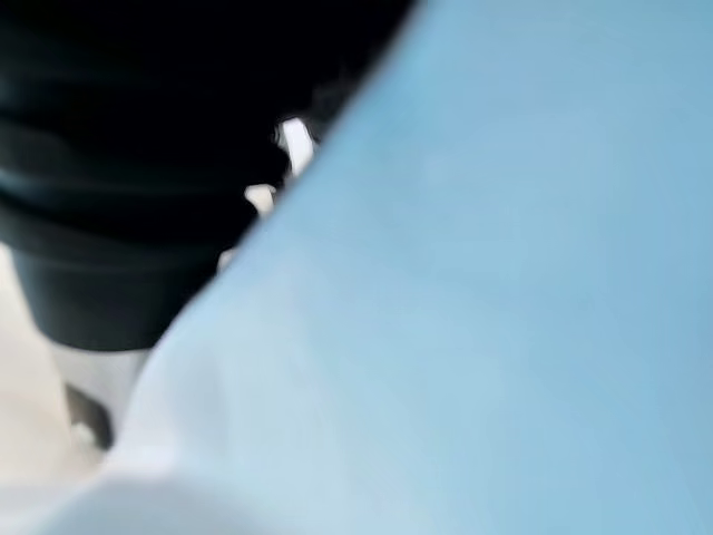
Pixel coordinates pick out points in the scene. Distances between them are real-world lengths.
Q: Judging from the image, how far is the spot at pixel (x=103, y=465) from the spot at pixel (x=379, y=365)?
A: 8.1 cm.
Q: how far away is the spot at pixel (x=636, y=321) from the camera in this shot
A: 7.1 cm.
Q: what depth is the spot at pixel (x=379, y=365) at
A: 8.2 cm.
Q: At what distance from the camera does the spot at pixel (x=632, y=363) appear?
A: 7.0 cm.
